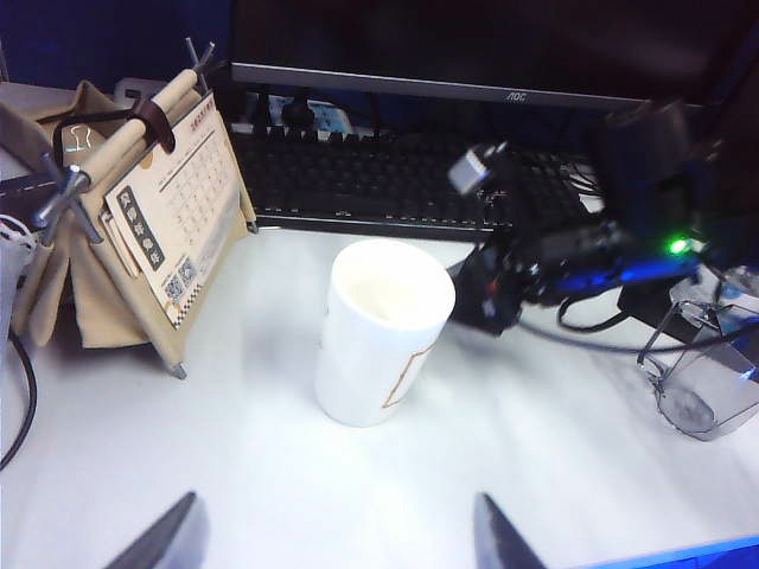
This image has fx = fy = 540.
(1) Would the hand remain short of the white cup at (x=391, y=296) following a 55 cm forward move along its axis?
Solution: No
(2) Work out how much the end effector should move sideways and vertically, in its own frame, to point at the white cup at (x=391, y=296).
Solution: Right by 0.8 cm, down by 10.4 cm
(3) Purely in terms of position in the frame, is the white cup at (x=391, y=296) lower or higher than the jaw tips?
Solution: Higher
